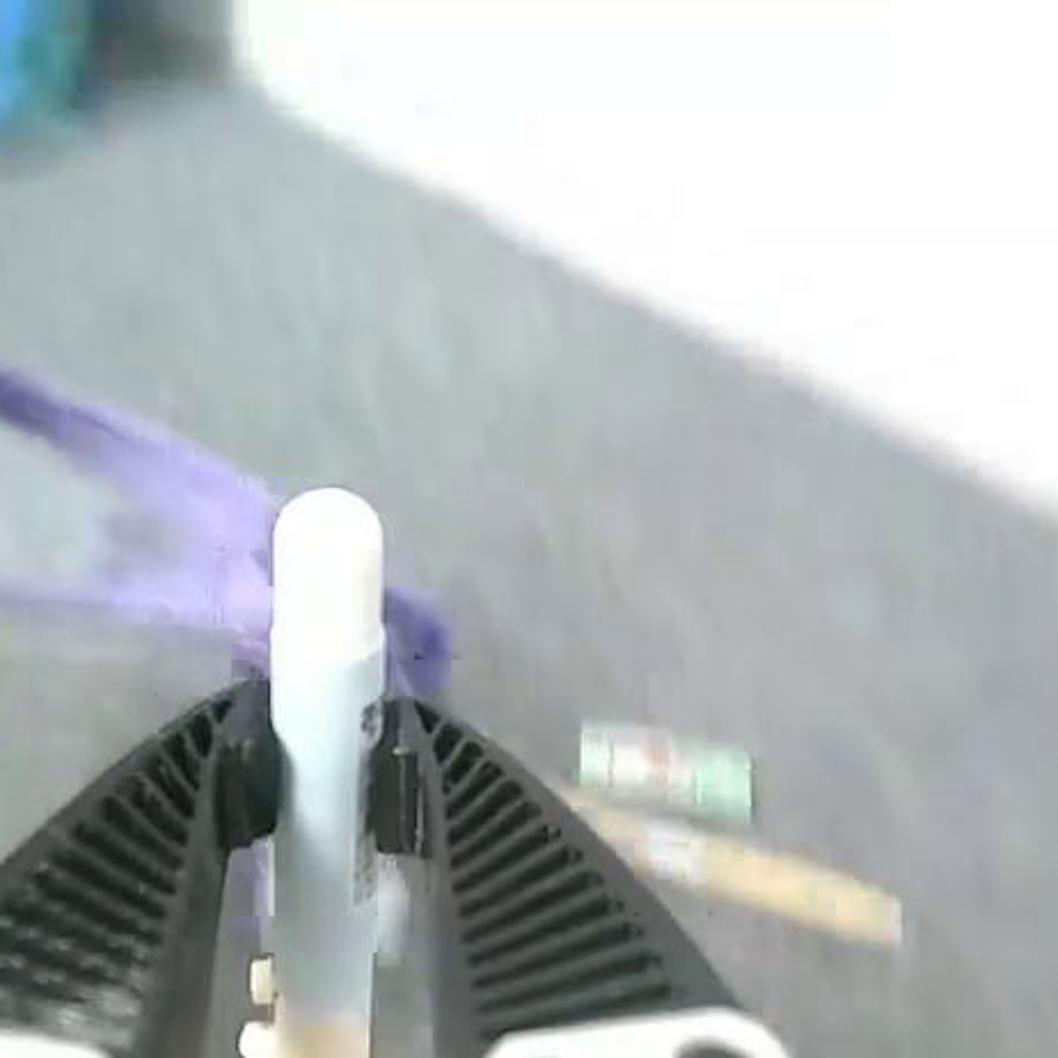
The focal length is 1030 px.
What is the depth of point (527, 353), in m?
0.502
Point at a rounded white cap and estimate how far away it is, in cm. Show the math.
Position in the image: (328, 532)
Opposite edges: (273, 572), (381, 572)
Size in the image = 381 - 273 = 108 px
Real size ≈ 1.3 cm
Distance = focal length · real size / size in the image = 1030 · 1.3 / 108 = 12.4 cm
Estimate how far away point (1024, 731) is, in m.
0.390
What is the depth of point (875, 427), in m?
0.487
